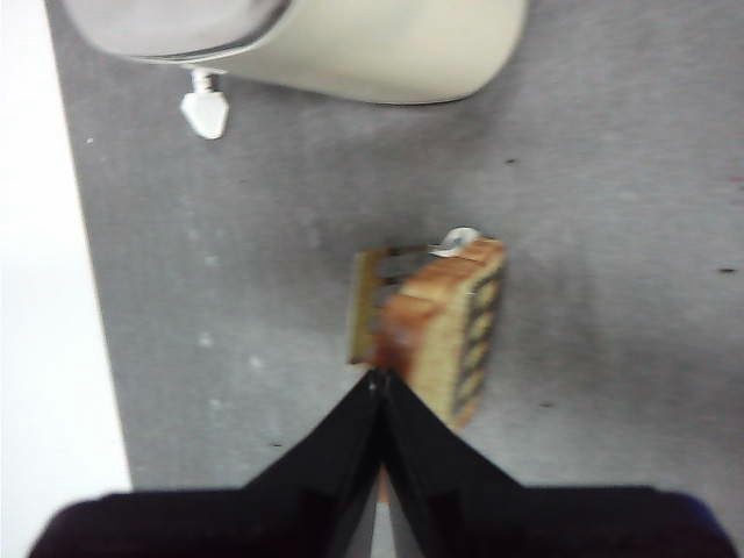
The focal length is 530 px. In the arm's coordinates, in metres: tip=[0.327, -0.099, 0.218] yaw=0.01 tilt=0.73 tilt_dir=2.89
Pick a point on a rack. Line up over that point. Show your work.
Rack: pixel (372, 305)
Spot straight below the gripper: (627, 276)
Error right in the image ~ -0.130 m
Error up in the image ~ -0.025 m
Image right, in the arm's axes = (cos(yaw), sin(yaw)) = (cos(0.01), sin(0.01)) = (1.000, 0.010)
Image up, in the arm's axes = (-sin(yaw), cos(yaw)) = (-0.010, 1.000)
Move = error right * image right + error up * image up = -0.130 * (1.000, 0.010) + (-0.025) * (-0.010, 1.000) = (-0.130, -0.026) m
Target = tip + move = (0.327, -0.099) + (-0.130, -0.026) = (0.197, -0.125) m
Length of the move = sqrt((-0.130)**2 + (-0.026)**2) = 0.133 m
Lined up before the move (within 0.02 m)? 0.133 >= 0.02, so no
